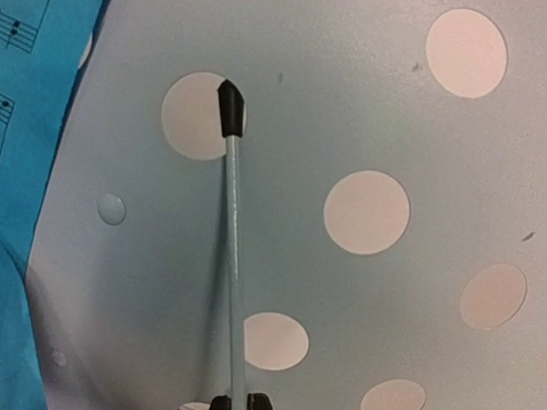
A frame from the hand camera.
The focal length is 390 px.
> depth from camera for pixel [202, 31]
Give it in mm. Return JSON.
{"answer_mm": 81}
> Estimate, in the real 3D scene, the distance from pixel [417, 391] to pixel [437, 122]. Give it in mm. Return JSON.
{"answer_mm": 78}
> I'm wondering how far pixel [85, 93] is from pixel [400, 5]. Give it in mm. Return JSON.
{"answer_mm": 77}
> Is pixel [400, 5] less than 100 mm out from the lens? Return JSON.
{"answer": true}
